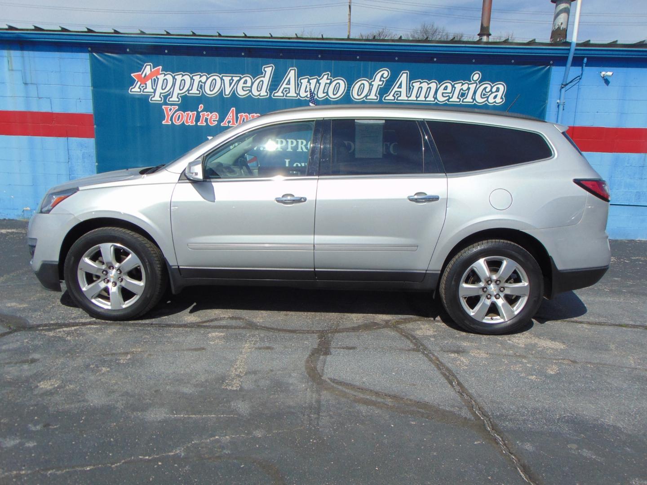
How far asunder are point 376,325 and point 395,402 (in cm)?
133

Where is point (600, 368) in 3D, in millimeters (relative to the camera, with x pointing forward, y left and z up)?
(3830, -2067, -942)

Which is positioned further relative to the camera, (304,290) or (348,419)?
(304,290)

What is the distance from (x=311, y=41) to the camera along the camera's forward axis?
27.4ft

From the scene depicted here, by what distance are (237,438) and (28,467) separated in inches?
40.8

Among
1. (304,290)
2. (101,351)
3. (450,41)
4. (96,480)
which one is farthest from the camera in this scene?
(450,41)

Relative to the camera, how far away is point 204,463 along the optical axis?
2.63m

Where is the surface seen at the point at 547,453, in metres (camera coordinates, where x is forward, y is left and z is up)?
(2.77, -1.20, -1.14)

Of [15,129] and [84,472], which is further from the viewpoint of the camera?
[15,129]

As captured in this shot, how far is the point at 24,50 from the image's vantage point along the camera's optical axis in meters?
8.57

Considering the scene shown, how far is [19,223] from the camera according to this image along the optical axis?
8812 mm

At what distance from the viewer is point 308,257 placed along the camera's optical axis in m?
4.30

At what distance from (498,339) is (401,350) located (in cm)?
93

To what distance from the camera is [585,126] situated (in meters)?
8.53

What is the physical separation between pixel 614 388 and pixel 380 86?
20.7 feet

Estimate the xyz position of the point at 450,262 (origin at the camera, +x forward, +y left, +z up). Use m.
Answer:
(4.31, -1.07, -0.16)

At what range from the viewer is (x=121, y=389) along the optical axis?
3.34 metres

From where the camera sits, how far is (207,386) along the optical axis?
134 inches

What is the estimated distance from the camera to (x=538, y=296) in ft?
14.1

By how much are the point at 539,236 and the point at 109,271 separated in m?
3.61

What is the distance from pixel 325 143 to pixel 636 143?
6656 millimetres

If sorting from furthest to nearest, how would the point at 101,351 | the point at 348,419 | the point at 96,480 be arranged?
the point at 101,351 → the point at 348,419 → the point at 96,480

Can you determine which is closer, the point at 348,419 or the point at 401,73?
the point at 348,419
